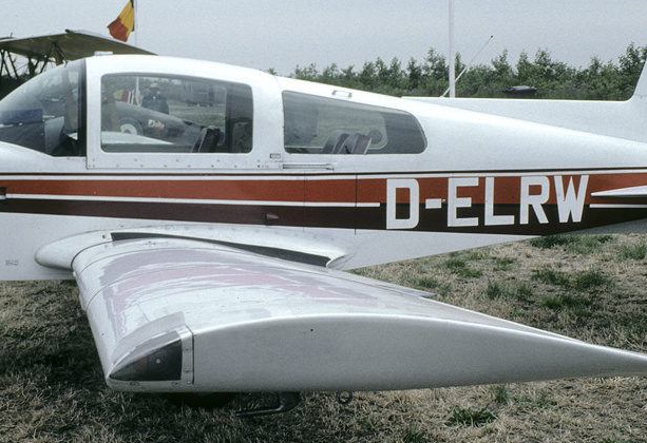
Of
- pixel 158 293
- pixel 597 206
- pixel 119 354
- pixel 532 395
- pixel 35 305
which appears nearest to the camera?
pixel 119 354

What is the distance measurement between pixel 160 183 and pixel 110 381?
2137mm

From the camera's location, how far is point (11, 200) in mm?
3870

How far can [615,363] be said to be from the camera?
1.98 meters

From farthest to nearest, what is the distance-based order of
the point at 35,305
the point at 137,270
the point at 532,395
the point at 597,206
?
the point at 35,305
the point at 597,206
the point at 532,395
the point at 137,270

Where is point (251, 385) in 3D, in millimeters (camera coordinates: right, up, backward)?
(-198, -446, -2020)

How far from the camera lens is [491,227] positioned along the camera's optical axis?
4477 mm

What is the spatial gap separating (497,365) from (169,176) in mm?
2385

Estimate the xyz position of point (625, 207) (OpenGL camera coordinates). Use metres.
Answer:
(1.91, 0.10, -4.77)

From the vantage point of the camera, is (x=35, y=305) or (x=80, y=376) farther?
(x=35, y=305)

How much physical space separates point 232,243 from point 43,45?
10674 mm

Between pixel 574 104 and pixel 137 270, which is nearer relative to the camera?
pixel 137 270

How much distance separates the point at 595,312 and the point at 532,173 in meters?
1.54

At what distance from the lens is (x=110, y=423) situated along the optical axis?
11.7 feet

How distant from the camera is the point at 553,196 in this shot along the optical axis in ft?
15.1

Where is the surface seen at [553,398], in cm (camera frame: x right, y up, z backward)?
(119, -91, -391)

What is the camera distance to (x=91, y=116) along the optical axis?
3919 millimetres

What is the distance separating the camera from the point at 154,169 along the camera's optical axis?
12.9 ft

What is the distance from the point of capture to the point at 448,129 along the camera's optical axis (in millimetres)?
4373

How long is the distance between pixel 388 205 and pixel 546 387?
1.30m

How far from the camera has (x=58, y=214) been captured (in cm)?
390

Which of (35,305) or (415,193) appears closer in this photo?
(415,193)

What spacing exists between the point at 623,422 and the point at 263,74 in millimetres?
2626
